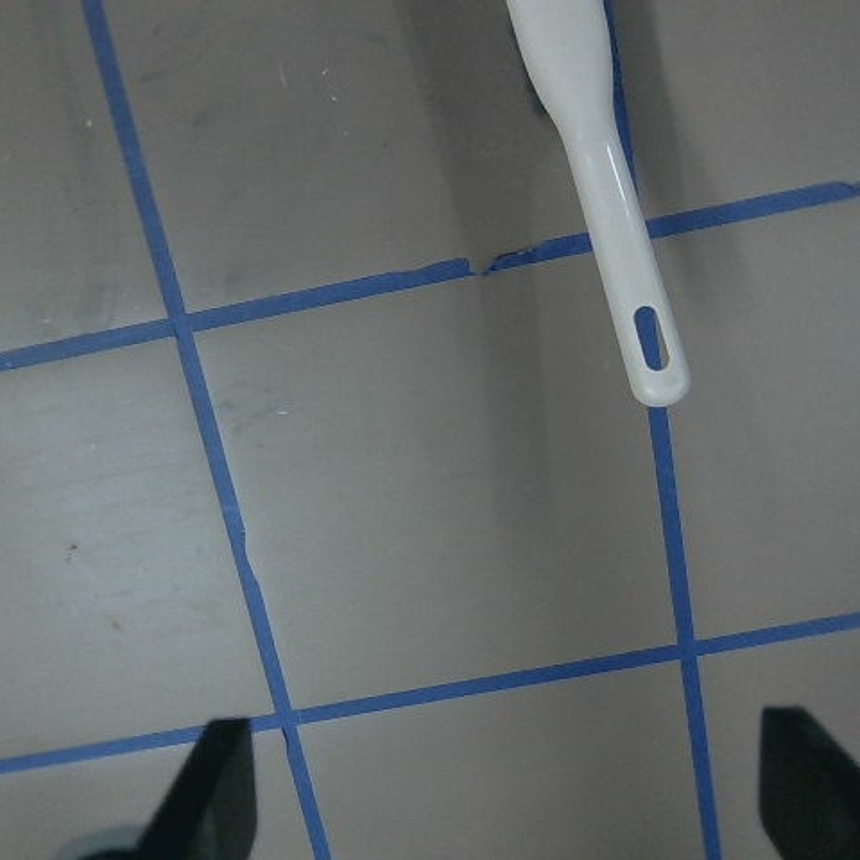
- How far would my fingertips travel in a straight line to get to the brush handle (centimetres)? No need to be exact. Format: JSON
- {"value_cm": 29}
